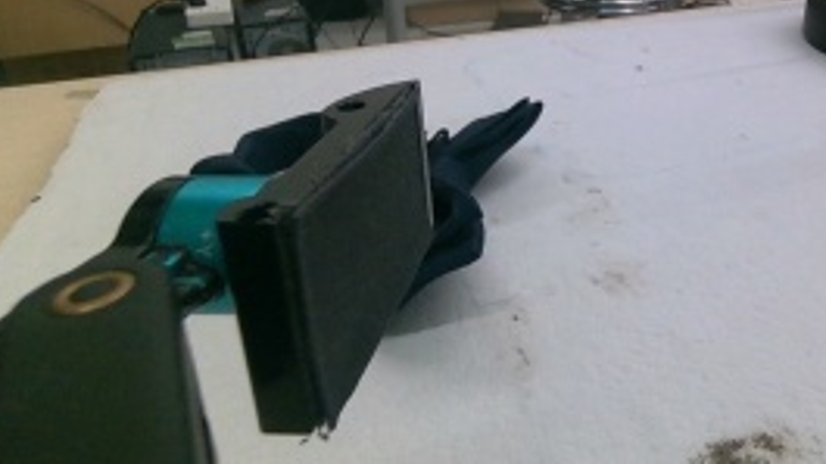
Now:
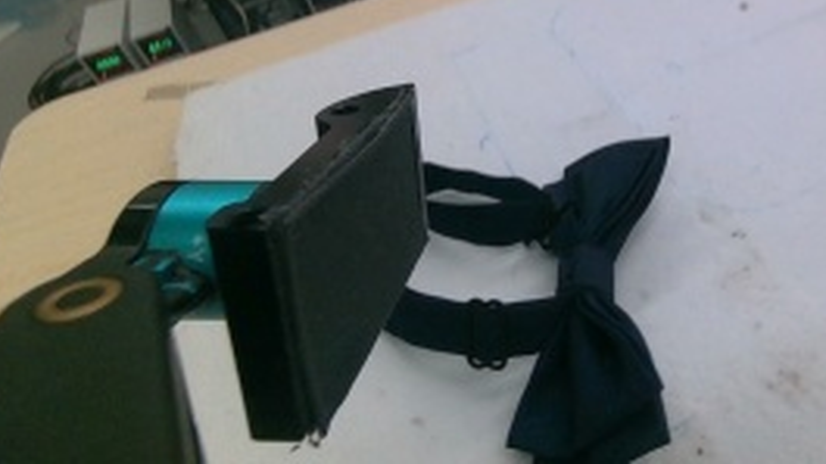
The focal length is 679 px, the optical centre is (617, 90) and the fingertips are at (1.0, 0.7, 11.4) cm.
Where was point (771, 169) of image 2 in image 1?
[635, 156]
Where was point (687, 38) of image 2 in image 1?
[584, 81]
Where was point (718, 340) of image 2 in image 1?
[555, 251]
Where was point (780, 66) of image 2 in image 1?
[661, 101]
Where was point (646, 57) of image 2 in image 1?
[545, 88]
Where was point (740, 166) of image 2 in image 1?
[608, 152]
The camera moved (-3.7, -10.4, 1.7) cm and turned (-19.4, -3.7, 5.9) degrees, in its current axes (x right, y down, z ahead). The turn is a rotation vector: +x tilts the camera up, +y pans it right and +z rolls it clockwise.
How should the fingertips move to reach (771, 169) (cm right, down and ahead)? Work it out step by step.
In image 1: (635, 156)
Lens distortion: small
With the camera's turn undone = (635, 156) rotated by (19.4, 3.7, -5.9) degrees = (675, -82)
Shift in y = -82 - 169 = -251 px
Pixels from centre = -82 - 90 = -172 px
Depth = (focal length · move down - pixels from centre · move ahead) / shift = (679 · (-10.4) - (-172) · 1.7) / (-251) = (-7061.6 - (-292.4)) / (-251) = -6769.2 / (-251) = 27.0 cm
Right of the camera = (x - centre x) · depth / focal length = (771 - 617) · 27.0 / 679 = 6.1 cm
Down from the camera = (y - centre y) · depth / focal length = (169 - 90) · 27.0 / 679 = 3.1 cm
From the fingertips = (right, down, depth) - fingertips = (6.1, 3.1, 27.0) - (1.0, 0.7, 11.4) = (5.1, 2.4, 15.6) cm
Would closing now pinch that exact spot? no
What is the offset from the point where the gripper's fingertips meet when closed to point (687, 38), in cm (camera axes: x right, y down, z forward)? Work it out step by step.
In image 1: (584, 81)
Lens distortion: small
With the camera's turn undone = (584, 81) rotated by (19.4, 3.7, -5.9) degrees = (614, -157)
Shift in y = -157 - 38 = -195 px
Pixels from centre = -157 - 90 = -247 px
Depth = (focal length · move down - pixels from centre · move ahead) / shift = (679 · (-10.4) - (-247) · 1.7) / (-195) = (-7061.6 - (-419.9)) / (-195) = -6641.7 / (-195) = 34.1 cm
Right of the camera = (x - centre x) · depth / focal length = (687 - 617) · 34.1 / 679 = 3.5 cm
Down from the camera = (y - centre y) · depth / focal length = (38 - 90) · 34.1 / 679 = -2.6 cm
From the fingertips = (right, down, depth) - fingertips = (3.5, -2.6, 34.1) - (1.0, 0.7, 11.4) = (2.5, -3.3, 22.7) cm
Would closing now pinch that exact spot? no
